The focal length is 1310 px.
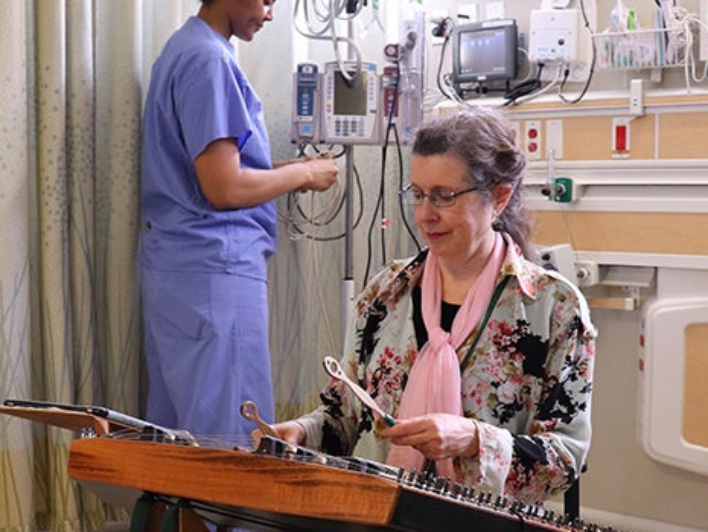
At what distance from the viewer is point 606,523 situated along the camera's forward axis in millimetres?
3825

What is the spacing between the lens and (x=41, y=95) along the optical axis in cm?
318

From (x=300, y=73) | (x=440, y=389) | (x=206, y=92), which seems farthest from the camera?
(x=300, y=73)

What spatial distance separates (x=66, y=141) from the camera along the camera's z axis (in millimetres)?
3262

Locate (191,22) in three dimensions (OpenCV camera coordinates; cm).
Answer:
(-38, -57, 308)

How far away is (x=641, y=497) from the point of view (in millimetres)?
3757

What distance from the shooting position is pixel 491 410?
2056 millimetres

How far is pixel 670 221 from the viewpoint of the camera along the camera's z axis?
357cm

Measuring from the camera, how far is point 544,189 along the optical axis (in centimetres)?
380

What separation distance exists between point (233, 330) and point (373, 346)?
35.1 inches

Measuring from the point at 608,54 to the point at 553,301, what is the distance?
1.79 meters

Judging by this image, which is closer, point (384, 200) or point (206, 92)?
point (206, 92)

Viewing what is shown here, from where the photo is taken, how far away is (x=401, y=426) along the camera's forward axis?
1.81 m

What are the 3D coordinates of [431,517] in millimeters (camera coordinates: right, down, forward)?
(84, 271, 1411)

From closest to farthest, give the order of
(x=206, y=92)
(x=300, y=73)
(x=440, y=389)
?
(x=440, y=389) → (x=206, y=92) → (x=300, y=73)

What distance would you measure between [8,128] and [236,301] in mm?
669

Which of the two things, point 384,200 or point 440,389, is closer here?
point 440,389

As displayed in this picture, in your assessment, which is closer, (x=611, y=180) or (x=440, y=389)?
(x=440, y=389)

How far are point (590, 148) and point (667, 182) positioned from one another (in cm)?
27

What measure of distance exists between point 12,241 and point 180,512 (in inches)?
63.5

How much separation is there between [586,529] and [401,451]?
473 millimetres

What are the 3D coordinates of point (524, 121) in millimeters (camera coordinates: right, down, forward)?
(502, -426, 3863)

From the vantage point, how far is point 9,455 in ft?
10.2
